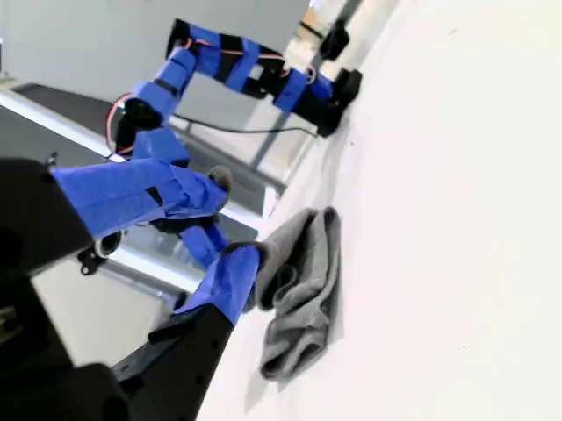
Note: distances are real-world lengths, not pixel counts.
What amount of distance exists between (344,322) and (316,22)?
4.325ft

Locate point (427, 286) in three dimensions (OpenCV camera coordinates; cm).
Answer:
(8.6, 4.6, 24.0)

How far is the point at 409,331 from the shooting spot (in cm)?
23.5

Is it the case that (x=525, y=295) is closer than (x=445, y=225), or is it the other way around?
(x=525, y=295)

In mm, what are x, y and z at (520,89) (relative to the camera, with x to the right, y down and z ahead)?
(146, -75, 246)

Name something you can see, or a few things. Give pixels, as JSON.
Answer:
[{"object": "towel", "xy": [299, 299]}]

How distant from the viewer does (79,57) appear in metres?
1.293

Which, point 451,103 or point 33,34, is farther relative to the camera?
point 33,34

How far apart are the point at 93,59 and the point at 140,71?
148 millimetres

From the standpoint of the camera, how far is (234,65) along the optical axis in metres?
0.579

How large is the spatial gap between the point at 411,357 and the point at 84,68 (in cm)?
143.0

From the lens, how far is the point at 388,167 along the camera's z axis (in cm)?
36.7

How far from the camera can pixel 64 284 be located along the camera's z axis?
1.461 metres

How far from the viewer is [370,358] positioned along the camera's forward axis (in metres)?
0.257

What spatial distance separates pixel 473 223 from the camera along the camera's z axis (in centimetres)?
22.9

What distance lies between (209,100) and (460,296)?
4.084 feet

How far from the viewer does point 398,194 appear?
0.326 meters

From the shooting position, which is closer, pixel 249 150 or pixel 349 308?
pixel 349 308
